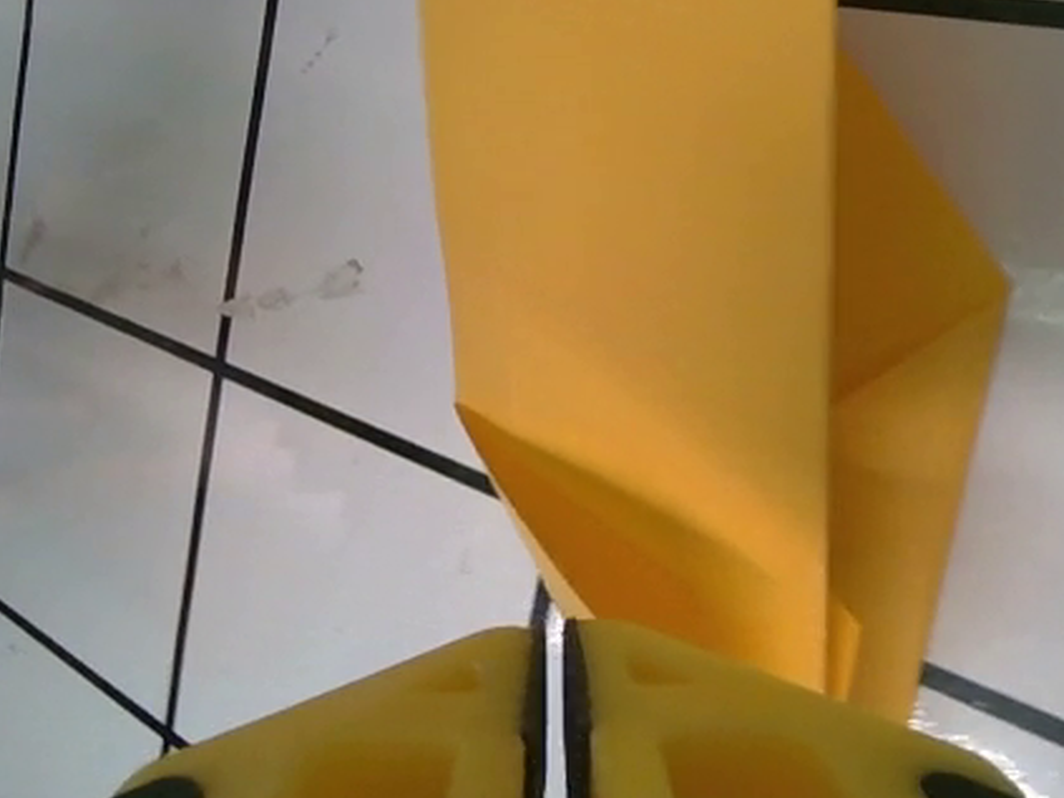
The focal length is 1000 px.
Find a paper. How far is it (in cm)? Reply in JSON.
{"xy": [690, 373], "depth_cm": 13.5}
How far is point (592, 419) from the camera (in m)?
0.155
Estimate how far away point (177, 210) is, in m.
0.248
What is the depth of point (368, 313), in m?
0.214
